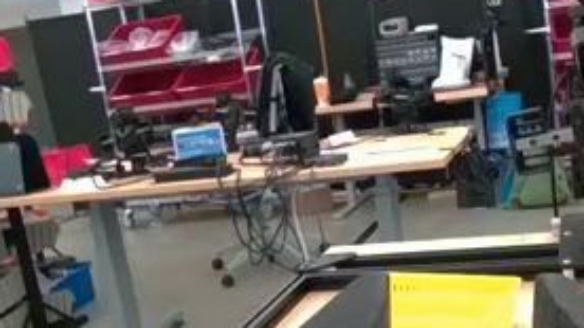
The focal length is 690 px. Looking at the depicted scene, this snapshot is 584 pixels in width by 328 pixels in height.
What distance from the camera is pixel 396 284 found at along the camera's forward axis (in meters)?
0.658

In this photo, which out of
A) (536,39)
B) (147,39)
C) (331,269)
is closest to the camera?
(331,269)

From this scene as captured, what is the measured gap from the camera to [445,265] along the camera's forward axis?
2.621 feet

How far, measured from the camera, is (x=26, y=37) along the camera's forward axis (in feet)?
17.540

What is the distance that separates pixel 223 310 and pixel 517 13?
2530 millimetres

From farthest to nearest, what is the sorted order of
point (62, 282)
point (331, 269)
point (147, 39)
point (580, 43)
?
1. point (147, 39)
2. point (62, 282)
3. point (331, 269)
4. point (580, 43)

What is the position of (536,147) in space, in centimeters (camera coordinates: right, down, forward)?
(22.1, -1.6, 59.7)

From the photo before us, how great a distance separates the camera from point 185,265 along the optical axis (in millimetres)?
4311

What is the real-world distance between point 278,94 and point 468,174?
1.087 metres

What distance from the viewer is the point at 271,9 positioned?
187.22 inches

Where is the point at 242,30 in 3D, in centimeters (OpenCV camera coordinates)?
(-31.3, -89.5, 477.3)

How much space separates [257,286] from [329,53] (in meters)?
1.701

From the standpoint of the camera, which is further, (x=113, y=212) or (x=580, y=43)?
(x=113, y=212)

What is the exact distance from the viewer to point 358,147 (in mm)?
2447

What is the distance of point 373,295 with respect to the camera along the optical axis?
96 millimetres

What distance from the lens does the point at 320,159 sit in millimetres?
2289

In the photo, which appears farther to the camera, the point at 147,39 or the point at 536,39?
the point at 147,39

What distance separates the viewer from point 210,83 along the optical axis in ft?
15.321

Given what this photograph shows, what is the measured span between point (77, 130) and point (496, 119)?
2914mm

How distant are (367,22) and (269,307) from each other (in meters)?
3.940

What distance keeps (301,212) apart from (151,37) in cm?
171.3

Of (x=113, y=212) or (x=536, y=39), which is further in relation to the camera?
(x=536, y=39)

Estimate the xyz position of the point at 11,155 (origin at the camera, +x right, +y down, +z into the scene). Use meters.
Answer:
(-0.987, -0.027, 2.645)
